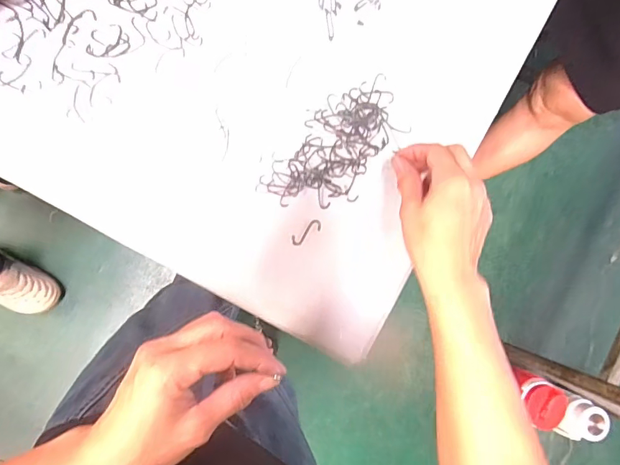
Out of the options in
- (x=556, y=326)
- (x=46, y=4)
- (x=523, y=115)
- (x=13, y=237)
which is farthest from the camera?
(x=556, y=326)

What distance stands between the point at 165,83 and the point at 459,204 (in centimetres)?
28.3

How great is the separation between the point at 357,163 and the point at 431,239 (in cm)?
13.4

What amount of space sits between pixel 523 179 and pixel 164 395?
4.376 ft

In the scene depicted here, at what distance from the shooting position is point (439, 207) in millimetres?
330

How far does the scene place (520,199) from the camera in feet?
4.43

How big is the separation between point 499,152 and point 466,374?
836mm

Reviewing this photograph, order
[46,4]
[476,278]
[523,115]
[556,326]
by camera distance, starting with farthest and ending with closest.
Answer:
[556,326] > [523,115] > [46,4] > [476,278]

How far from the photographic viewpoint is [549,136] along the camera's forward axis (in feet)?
3.12

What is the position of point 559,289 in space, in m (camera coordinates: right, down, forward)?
(0.754, 0.172, 1.342)

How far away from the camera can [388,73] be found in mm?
444

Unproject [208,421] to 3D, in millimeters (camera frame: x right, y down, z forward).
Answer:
(-61, 113, 264)

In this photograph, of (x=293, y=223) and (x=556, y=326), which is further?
(x=556, y=326)

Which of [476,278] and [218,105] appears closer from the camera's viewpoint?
[476,278]

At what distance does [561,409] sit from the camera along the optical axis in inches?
43.15

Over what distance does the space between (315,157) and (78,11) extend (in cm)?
25.0

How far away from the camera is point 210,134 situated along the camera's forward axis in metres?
0.42

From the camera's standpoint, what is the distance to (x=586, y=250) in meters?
1.36

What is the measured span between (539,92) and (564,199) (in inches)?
22.94

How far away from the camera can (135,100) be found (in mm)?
404

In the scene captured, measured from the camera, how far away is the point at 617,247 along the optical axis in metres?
1.38

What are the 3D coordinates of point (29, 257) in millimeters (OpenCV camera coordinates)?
(-701, 63, 1101)

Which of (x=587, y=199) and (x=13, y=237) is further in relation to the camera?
(x=587, y=199)
